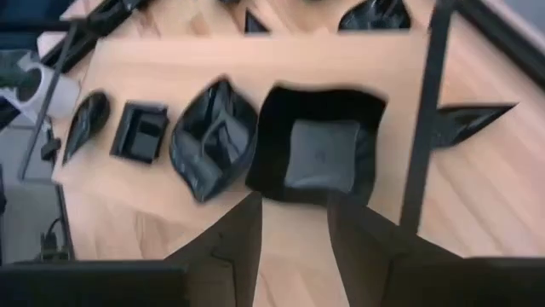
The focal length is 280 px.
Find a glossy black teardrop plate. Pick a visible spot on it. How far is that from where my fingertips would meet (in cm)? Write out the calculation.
Where the fingertips would meet: pixel (296, 203), depth ~ 10.9 cm
Glossy black teardrop plate: pixel (377, 14), depth ~ 36.1 cm
Forward = object depth - fingertip depth = 36.1 - 10.9 = 25.2 cm
Right of the fingertips ~ 13.1 cm
Down from the fingertips ~ -20.5 cm
Total distance = sqrt(forward**2 + right**2 + down**2) = sqrt(25.2**2 + 13.1**2 + (-20.5)**2) = 35.0 cm
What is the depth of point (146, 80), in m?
0.315
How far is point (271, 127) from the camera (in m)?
0.211
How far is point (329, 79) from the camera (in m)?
0.234
